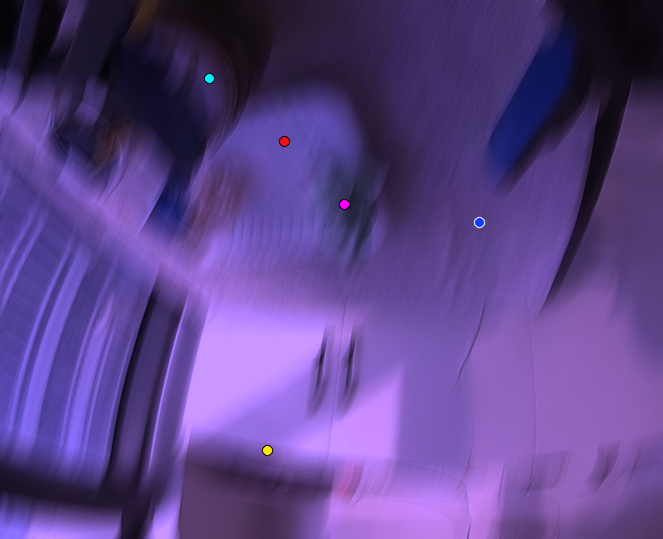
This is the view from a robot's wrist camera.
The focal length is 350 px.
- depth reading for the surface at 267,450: 25.2 inches.
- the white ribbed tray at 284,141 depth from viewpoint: 12.6 inches.
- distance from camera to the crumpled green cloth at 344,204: 12.0 inches.
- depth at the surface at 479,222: 15.0 inches.
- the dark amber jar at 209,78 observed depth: 6.1 inches.
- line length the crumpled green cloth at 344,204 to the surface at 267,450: 22.2 inches.
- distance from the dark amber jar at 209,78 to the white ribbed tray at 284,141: 6.6 inches.
